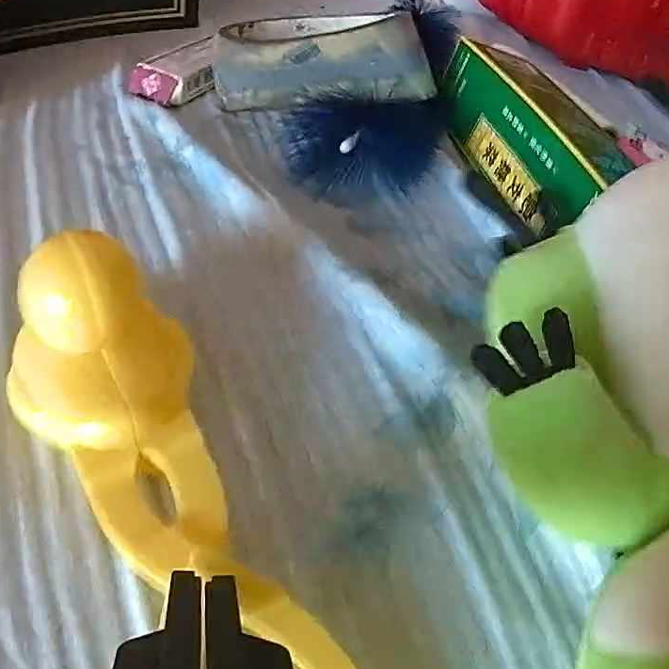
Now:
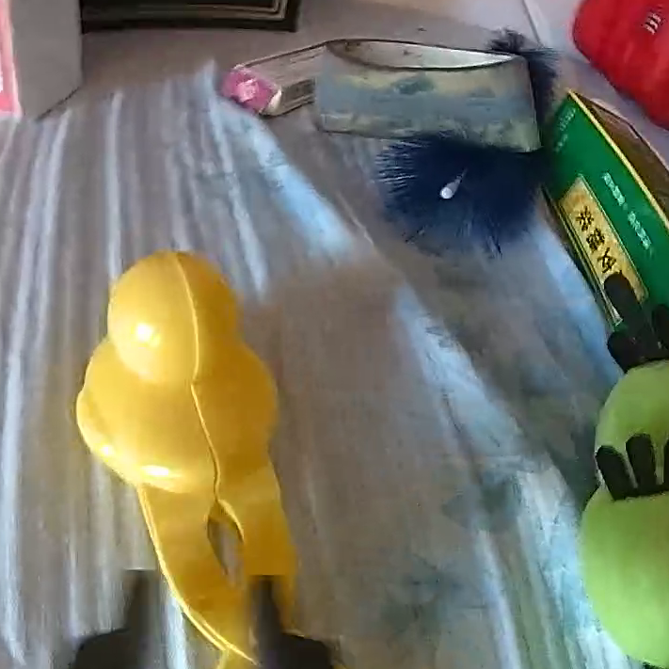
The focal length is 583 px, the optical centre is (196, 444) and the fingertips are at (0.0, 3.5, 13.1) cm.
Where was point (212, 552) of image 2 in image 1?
[145, 498]
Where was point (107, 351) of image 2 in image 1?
[27, 332]
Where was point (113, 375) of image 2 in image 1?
[34, 353]
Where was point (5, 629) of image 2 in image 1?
out of view
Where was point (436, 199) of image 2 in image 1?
[338, 156]
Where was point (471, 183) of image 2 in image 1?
[372, 137]
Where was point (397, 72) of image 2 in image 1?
[286, 44]
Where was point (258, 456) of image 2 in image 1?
[175, 406]
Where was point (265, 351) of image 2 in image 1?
[184, 315]
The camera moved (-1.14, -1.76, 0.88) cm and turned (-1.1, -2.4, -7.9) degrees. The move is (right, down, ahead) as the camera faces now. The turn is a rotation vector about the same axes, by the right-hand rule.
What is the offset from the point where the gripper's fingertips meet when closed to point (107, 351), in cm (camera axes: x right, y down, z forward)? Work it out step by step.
Match in image 1: (27, 332)
Lens distortion: too large to triangulate
Estimated depth ≈ 14.1 cm
Right of the camera = (x - centre x) · depth / focal length = (107 - 196) · 14.1 / 583 = -2.2 cm
Down from the camera = (y - centre y) · depth / focal length = (351 - 444) · 14.1 / 583 = -2.2 cm
Offset = (right, down, depth) - fingertips = (-2.2, -2.2, 14.1) - (0.0, 3.5, 13.1) = (-2.2, -5.7, 1.0) cm
Would the fingertips close on that exact spot? no
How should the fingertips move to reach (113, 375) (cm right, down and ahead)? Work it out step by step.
Match in image 1: (34, 353)
Lens distortion: too large to triangulate
Estimated depth ≈ 13.8 cm
Right of the camera = (x - centre x) · depth / focal length = (113 - 196) · 13.8 / 583 = -2.0 cm
Down from the camera = (y - centre y) · depth / focal length = (375 - 444) · 13.8 / 583 = -1.6 cm
Offset = (right, down, depth) - fingertips = (-2.0, -1.6, 13.8) - (0.0, 3.5, 13.1) = (-2.0, -5.1, 0.7) cm
Would the fingertips close on that exact spot? no
